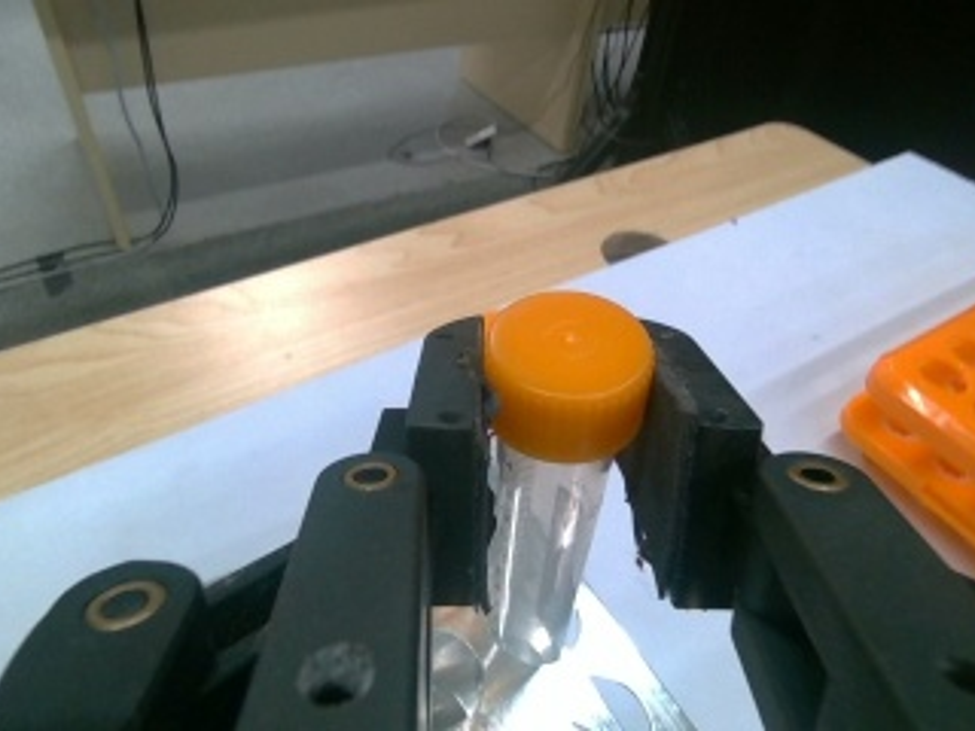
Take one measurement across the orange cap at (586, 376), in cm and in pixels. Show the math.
True size ≈ 2.2 cm
Edge pixels: (485, 376), (653, 376)
Size in the image = 653 − 485 = 168 px
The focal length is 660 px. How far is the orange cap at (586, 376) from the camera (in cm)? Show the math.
Depth = focal length × true size ÷ size in the image = 660 × 2.2 ÷ 168 = 8.6 cm
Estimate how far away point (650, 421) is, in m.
0.089
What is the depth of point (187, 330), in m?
0.317
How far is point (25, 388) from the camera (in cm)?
28.4
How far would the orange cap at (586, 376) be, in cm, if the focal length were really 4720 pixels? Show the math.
Depth = focal length × true size ÷ size in the image = 4720 × 2.2 ÷ 168 = 61.8 cm
